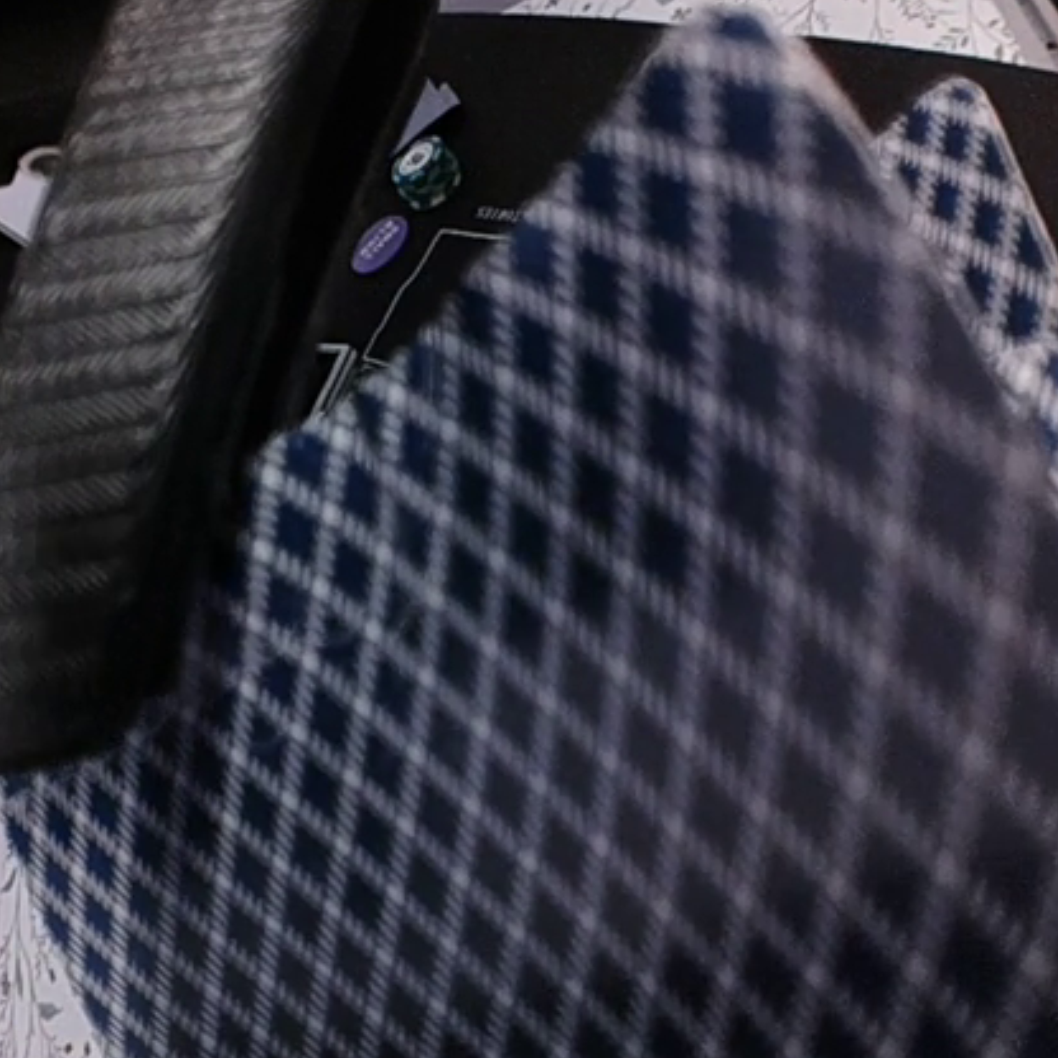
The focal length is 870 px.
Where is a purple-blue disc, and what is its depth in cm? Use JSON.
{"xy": [382, 242], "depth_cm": 53.8}
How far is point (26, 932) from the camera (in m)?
0.507
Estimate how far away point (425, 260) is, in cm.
50.1
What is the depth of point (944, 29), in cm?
33.9
